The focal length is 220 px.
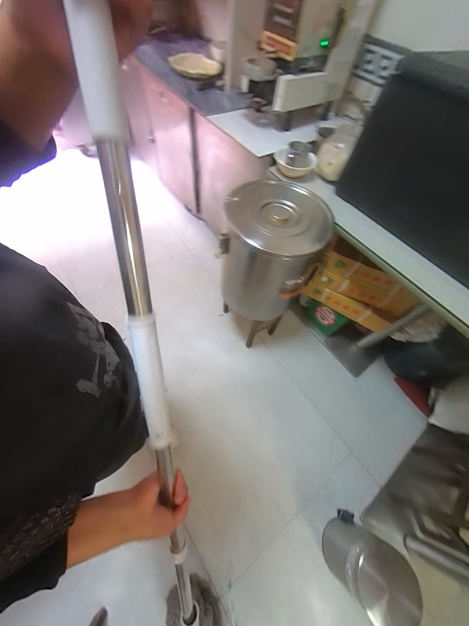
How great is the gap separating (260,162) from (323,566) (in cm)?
171.0

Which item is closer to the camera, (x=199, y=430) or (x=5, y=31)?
(x=5, y=31)

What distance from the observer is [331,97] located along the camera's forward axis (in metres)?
1.050

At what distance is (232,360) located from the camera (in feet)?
4.255

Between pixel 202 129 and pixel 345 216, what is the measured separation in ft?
2.798

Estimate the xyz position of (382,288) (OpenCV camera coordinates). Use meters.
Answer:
(0.649, -0.105, 0.953)

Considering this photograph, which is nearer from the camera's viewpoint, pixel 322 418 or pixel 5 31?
pixel 5 31

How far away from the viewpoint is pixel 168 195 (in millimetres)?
1808

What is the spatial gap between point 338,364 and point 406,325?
433 millimetres

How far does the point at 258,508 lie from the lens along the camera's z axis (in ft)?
3.172

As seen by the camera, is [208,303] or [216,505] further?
[208,303]

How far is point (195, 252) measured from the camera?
1.646 meters

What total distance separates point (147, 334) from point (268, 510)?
3.796ft

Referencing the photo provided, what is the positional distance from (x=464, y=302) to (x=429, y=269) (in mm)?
150

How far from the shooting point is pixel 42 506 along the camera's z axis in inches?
6.92

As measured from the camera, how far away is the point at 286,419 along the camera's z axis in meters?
1.152

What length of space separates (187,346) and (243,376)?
1.223 ft

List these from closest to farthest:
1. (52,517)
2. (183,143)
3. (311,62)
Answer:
(52,517)
(311,62)
(183,143)

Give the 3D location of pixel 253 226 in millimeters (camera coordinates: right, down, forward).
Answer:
(59, -268, 676)

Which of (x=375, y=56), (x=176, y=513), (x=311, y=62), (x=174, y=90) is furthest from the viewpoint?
(x=174, y=90)

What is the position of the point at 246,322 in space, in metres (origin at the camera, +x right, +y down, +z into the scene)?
(0.073, 0.060, 1.374)

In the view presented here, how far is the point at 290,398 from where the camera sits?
119.6 centimetres

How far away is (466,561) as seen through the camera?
0.794m
